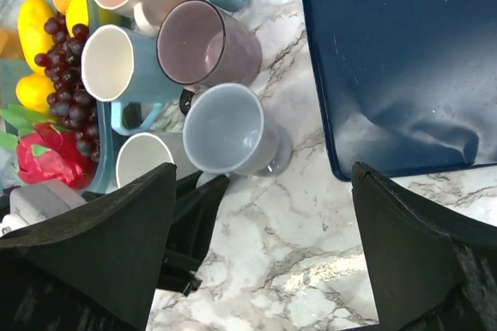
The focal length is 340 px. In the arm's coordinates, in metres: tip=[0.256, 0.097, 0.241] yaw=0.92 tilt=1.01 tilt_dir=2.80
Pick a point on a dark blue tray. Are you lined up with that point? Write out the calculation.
Dark blue tray: pixel (426, 9)
Spot straight below the gripper: (366, 157)
Gap right in the picture ≈ 0.064 m
Gap up in the picture ≈ 0.145 m
Picture right, in the arm's axes = (cos(yaw), sin(yaw)) = (cos(0.92), sin(0.92)) = (0.606, 0.796)
Picture up, in the arm's axes = (-sin(yaw), cos(yaw)) = (-0.796, 0.606)
Move = gap right × picture right + gap up × picture up = 0.064 × (0.606, 0.796) + 0.145 × (-0.796, 0.606) = (-0.077, 0.139) m
New position = tip + move = (0.256, 0.097) + (-0.077, 0.139) = (0.179, 0.236) m
Distance to move = √((-0.077)² + 0.139²) = 0.159 m
Lined up (within 0.02 m)? 0.159 ≥ 0.02, so no
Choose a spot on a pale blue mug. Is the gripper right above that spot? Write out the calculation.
Pale blue mug: pixel (140, 78)
Spot straight below the gripper: (366, 157)
Gap right in the picture ≈ -0.210 m
Gap up in the picture ≈ 0.086 m
Picture right, in the arm's axes = (cos(yaw), sin(yaw)) = (cos(0.92), sin(0.92)) = (0.606, 0.796)
Picture up, in the arm's axes = (-sin(yaw), cos(yaw)) = (-0.796, 0.606)
Move = gap right × picture right + gap up × picture up = -0.210 × (0.606, 0.796) + 0.086 × (-0.796, 0.606) = (-0.196, -0.115) m
New position = tip + move = (0.256, 0.097) + (-0.196, -0.115) = (0.060, -0.018) m
Distance to move = √((-0.196)² + (-0.115)²) = 0.227 m
Lined up (within 0.02 m)? 0.227 ≥ 0.02, so no
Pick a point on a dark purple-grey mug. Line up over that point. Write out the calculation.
Dark purple-grey mug: pixel (204, 48)
Spot straight below the gripper: (366, 157)
Gap right in the picture ≈ -0.189 m
Gap up in the picture ≈ 0.138 m
Picture right, in the arm's axes = (cos(yaw), sin(yaw)) = (cos(0.92), sin(0.92)) = (0.606, 0.796)
Picture up, in the arm's axes = (-sin(yaw), cos(yaw)) = (-0.796, 0.606)
Move = gap right × picture right + gap up × picture up = -0.189 × (0.606, 0.796) + 0.138 × (-0.796, 0.606) = (-0.224, -0.067) m
New position = tip + move = (0.256, 0.097) + (-0.224, -0.067) = (0.032, 0.030) m
Distance to move = √((-0.224)² + (-0.067)²) = 0.234 m
Lined up to begin with (within 0.02 m)? 0.234 ≥ 0.02, so no
